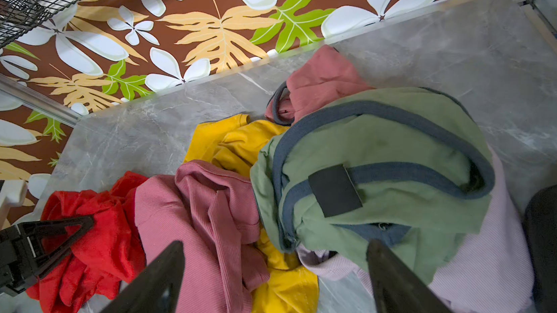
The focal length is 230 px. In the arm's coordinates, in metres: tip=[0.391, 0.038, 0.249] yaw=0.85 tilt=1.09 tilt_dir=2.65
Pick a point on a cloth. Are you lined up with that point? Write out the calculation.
Cloth: pixel (107, 259)
Spot straight below the gripper: (344, 270)
Gap right in the image ≈ -0.361 m
Gap up in the image ≈ 0.018 m
Image right, in the arm's axes = (cos(yaw), sin(yaw)) = (cos(0.85), sin(0.85)) = (0.660, 0.751)
Image up, in the arm's axes = (-sin(yaw), cos(yaw)) = (-0.751, 0.660)
Move = gap right · image right + gap up · image up = -0.361 · (0.660, 0.751) + 0.018 · (-0.751, 0.660) = (-0.252, -0.259) m
Target = tip + move = (0.391, 0.038) + (-0.252, -0.259) = (0.139, -0.221) m
Length of the move = √((-0.252)² + (-0.259)²) = 0.361 m
Lined up (within 0.02 m)? 0.361 ≥ 0.02, so no
